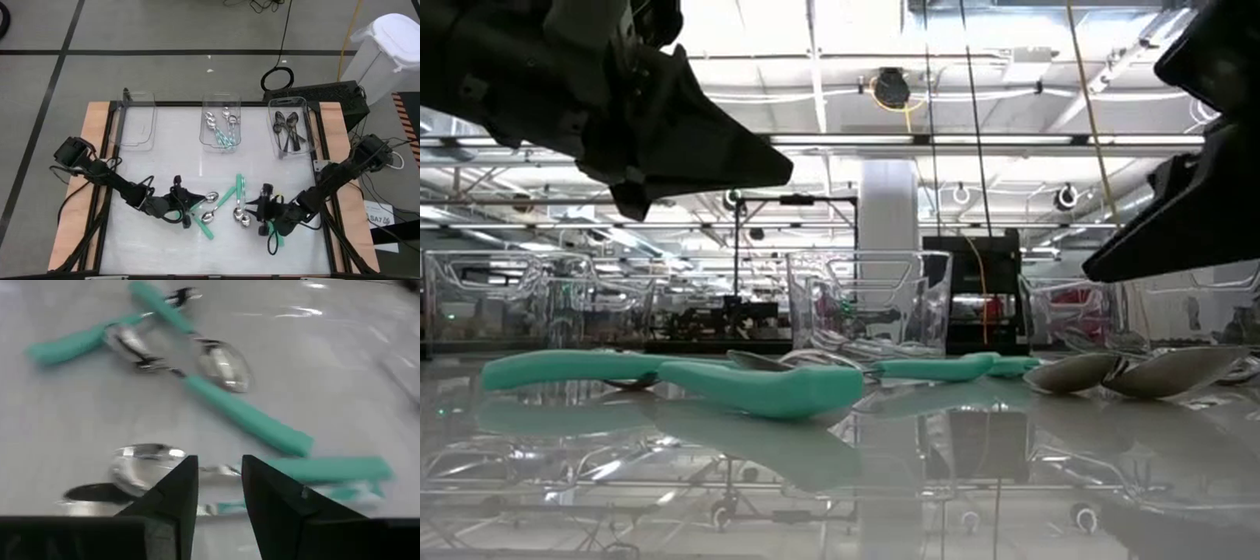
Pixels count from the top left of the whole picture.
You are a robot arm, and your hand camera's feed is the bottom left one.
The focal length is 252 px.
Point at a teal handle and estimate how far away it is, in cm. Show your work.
Pixel: (333, 470)
Edge pixels: (328, 457), (328, 482)
Size in pixels = 482 - 457 = 25 px
Physical size ~ 1.8 cm
Distance from the camera = focal length * physical size / size in pixels = 252 * 1.8 / 25 = 18.1 cm
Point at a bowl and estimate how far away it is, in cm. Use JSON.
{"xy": [149, 465], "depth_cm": 14.2}
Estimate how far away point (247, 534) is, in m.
0.15
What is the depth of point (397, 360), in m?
0.31
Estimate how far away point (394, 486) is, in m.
0.19
